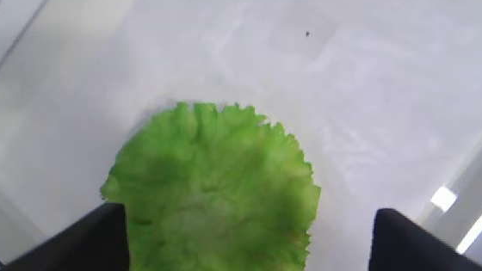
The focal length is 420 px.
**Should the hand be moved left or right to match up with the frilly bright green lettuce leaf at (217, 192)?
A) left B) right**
A) left

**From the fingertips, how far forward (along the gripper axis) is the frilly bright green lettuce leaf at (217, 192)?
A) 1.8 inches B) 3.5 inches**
B) 3.5 inches

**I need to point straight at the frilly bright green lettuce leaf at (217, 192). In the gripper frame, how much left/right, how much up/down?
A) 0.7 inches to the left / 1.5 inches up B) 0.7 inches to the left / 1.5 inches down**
B) 0.7 inches to the left / 1.5 inches down

